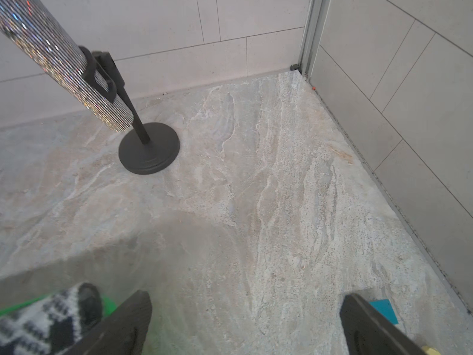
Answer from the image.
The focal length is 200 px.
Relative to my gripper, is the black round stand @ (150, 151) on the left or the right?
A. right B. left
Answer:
B
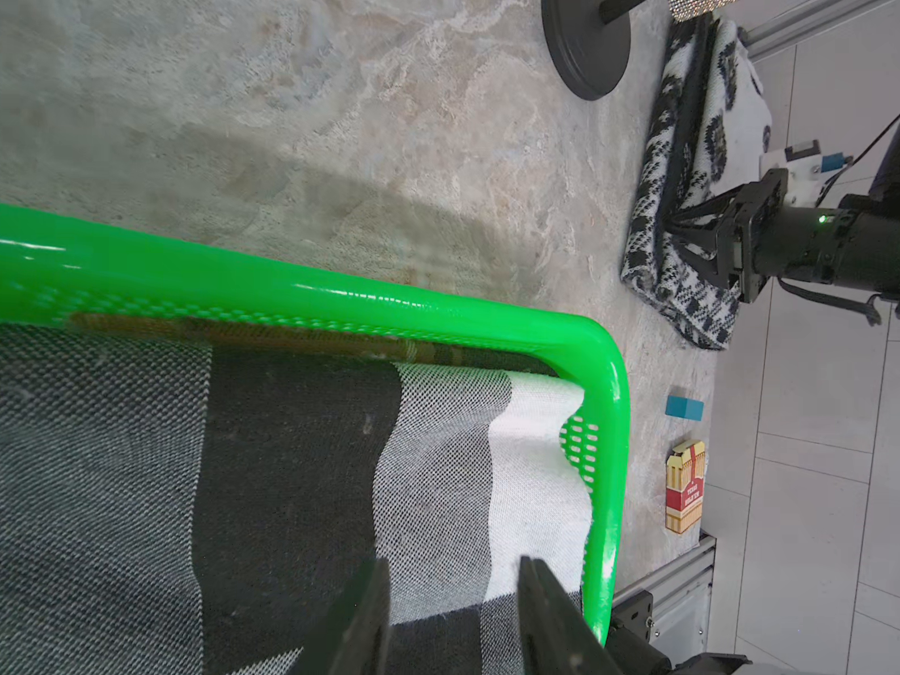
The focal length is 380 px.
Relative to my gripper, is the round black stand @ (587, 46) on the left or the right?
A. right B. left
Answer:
A
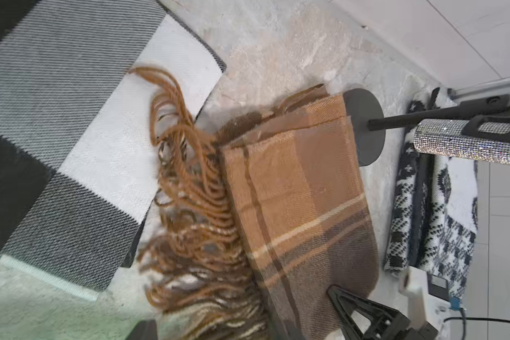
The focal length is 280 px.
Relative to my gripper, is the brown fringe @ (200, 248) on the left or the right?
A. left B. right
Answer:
A
